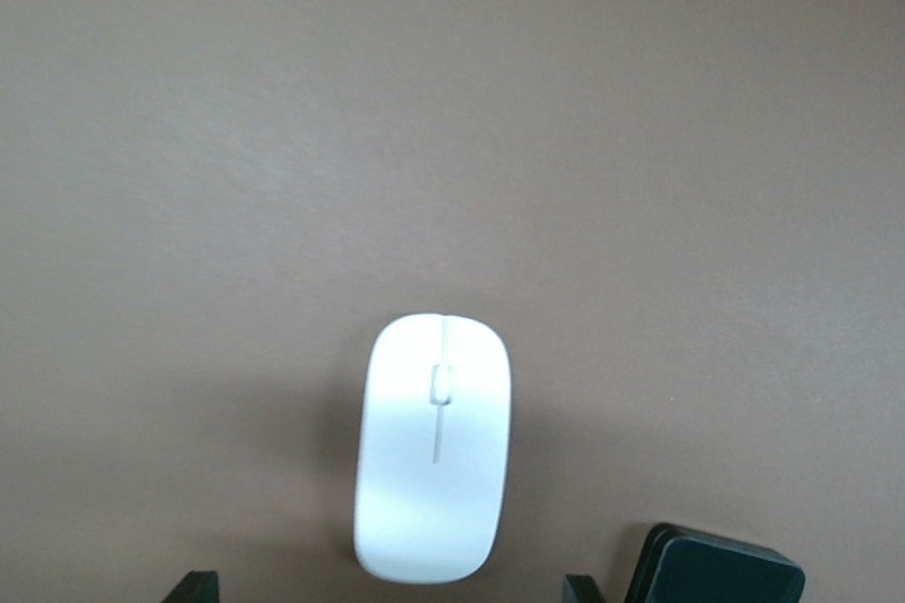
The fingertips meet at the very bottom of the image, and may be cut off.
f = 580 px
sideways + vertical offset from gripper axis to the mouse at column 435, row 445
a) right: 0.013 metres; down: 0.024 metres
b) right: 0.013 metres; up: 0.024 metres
b
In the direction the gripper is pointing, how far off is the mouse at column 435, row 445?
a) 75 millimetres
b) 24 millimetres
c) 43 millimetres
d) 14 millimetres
a
